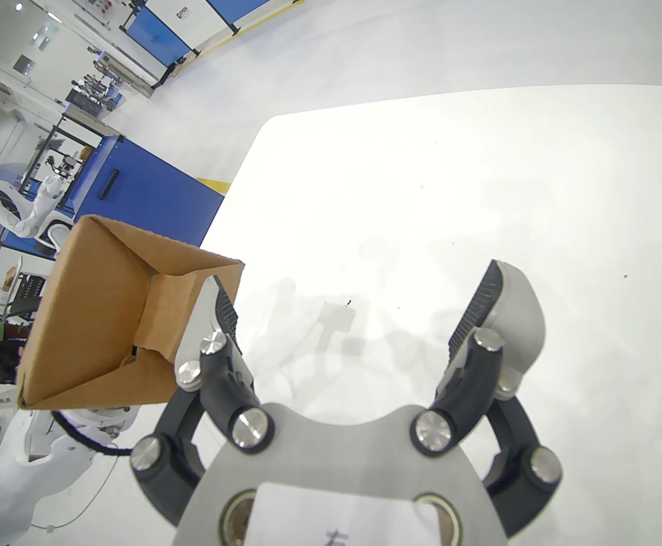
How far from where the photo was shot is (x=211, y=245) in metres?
0.615

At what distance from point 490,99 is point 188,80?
5.169 meters

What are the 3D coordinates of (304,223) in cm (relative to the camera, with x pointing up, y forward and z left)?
(7.7, 47.5, 6.2)

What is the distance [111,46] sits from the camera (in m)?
3.788

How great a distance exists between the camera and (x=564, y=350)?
0.239 metres

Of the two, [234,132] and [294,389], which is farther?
[234,132]

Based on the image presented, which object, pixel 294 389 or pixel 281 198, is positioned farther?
pixel 281 198

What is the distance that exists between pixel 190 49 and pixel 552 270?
19.653 ft

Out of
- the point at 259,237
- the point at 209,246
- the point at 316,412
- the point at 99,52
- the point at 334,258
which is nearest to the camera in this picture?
the point at 316,412

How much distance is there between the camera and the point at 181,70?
4.306 meters

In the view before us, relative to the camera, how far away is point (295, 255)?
0.459 meters

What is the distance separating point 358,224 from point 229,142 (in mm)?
2362

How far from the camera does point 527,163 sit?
0.314 metres

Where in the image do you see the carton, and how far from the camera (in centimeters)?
(103, 311), 11.1 centimeters

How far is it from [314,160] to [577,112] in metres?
0.419

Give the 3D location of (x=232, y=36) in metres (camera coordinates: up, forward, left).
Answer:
(3.378, 3.471, 1.565)

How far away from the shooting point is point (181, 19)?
349.6cm

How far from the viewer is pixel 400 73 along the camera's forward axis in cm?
143.3
